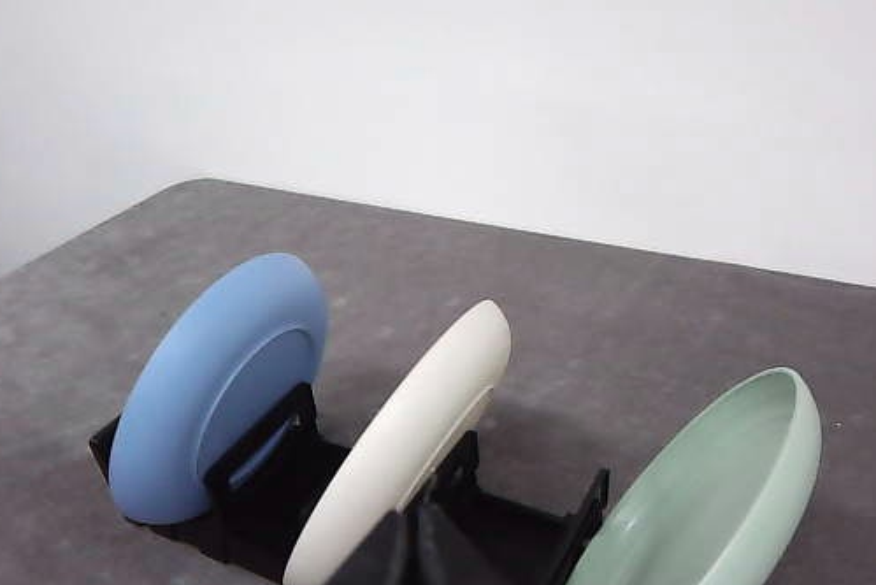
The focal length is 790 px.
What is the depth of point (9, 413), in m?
0.719
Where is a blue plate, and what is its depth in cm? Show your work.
Position in the image: (248, 339)
Edge pixels: (118, 505), (309, 271)
Apparent span = √((309 − 118)² + (505 − 271)²) = 302 px
Actual span ≈ 18.6 cm
Depth = focal length × actual span ÷ apparent span = 790 × 18.6 ÷ 302 = 48.7 cm
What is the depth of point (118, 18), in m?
1.025
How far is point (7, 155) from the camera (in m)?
1.360
